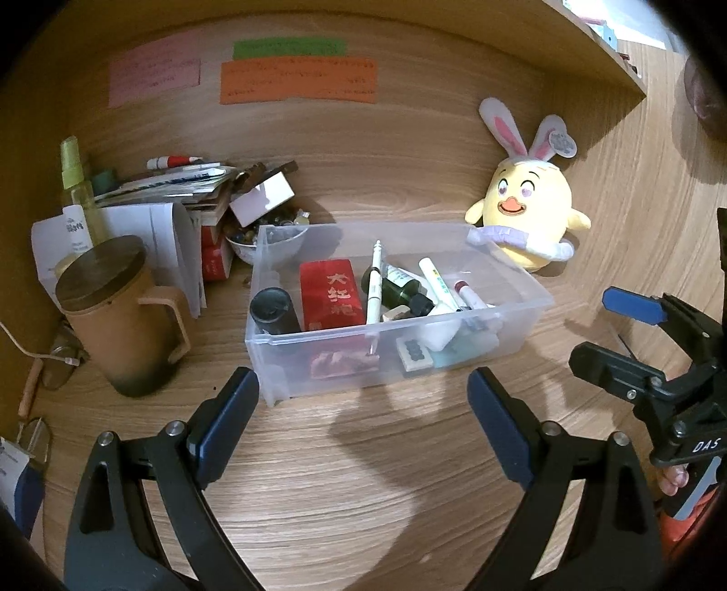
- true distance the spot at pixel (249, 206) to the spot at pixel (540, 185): 38.5 cm
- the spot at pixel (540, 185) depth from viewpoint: 31.5 cm
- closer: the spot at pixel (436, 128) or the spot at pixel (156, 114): The spot at pixel (156, 114)
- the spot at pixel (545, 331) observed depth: 29.1 cm
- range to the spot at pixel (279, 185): 29.3 cm
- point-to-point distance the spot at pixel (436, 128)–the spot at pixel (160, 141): 40.1 cm
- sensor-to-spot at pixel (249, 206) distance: 29.0 cm
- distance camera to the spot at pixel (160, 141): 25.9 cm
